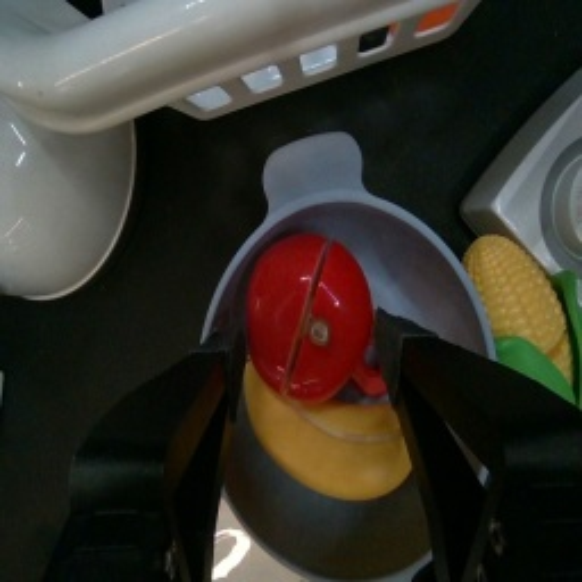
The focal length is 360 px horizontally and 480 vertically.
[request] nearer the camera? the spot at pixel (x=530, y=533) or the corn cob located at (x=519, y=296)
[reply] The spot at pixel (x=530, y=533) is closer.
[request] What distance separates the grey pot located at (x=398, y=239) from the camera (centimetres)? A rough figure will do.
[reply] About 15 centimeters from the camera.
[request] Assess if the spot at pixel (x=117, y=273) is at a larger distance from the camera than the spot at pixel (x=512, y=428). Yes or no?
[reply] yes
[request] Is the spot at pixel (x=85, y=164) in excess of 10 centimeters from the lens? Yes or no?
[reply] yes
[request] What distance separates the spot at pixel (x=360, y=110) from the camera (centimetres)? A rough figure will do.
[reply] Around 19 centimeters.
[request] Compute the depth of the spot at pixel (x=444, y=255) in camera coordinates. (Unit: centimetres) A rough figure will do.
[reply] 14 centimeters, roughly.
[request] Can you tell how far the spot at pixel (x=348, y=71) is from the camera (centimetres)? A rough figure will do.
[reply] Roughly 18 centimeters from the viewpoint.
[request] Please determine how far apart the corn cob located at (x=519, y=296) and the spot at pixel (x=348, y=71) are. (Unit: centimetres) A rough figure will do.
[reply] That's roughly 11 centimeters.
